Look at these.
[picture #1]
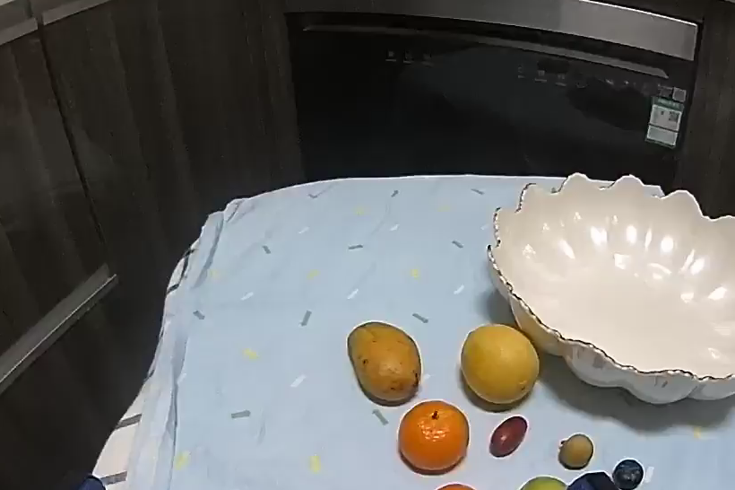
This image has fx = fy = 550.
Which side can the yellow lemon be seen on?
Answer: right
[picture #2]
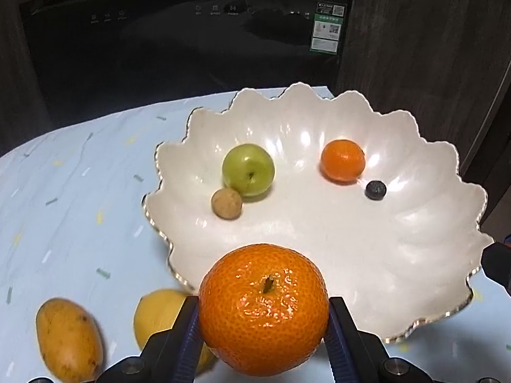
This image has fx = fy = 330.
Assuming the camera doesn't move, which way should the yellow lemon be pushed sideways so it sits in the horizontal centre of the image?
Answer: right
